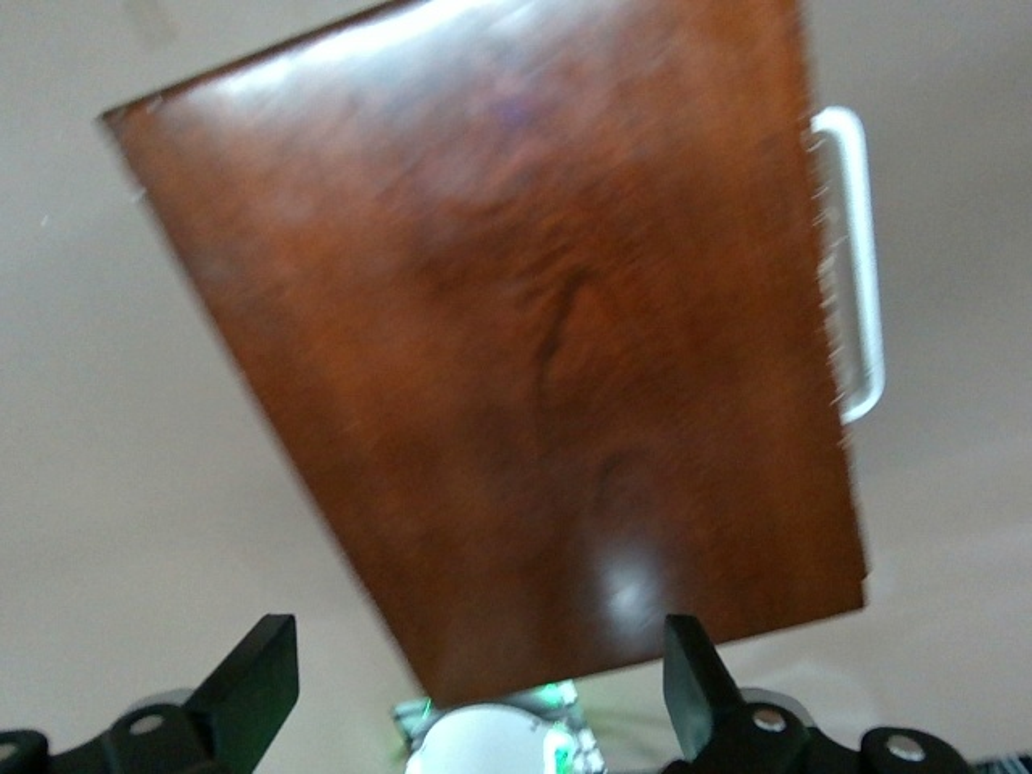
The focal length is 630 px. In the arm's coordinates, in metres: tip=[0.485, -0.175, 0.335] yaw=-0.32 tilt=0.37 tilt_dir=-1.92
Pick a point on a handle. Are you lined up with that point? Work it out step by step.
Handle: pixel (836, 124)
Going straight down, the gripper lands at: (499, 404)
Error right in the image ≈ 0.165 m
Error up in the image ≈ 0.109 m
Image right, in the arm's axes = (cos(yaw), sin(yaw)) = (cos(-0.32), sin(-0.32)) = (0.949, -0.315)
Image up, in the arm's axes = (-sin(yaw), cos(yaw)) = (0.315, 0.949)
Move = error right · image right + error up · image up = 0.165 · (0.949, -0.315) + 0.109 · (0.315, 0.949) = (0.191, 0.051) m
New position = tip + move = (0.485, -0.175) + (0.191, 0.051) = (0.676, -0.124) m
Length of the move = √(0.191² + 0.051²) = 0.198 m
Lined up (within 0.02 m)? 0.198 ≥ 0.02, so no
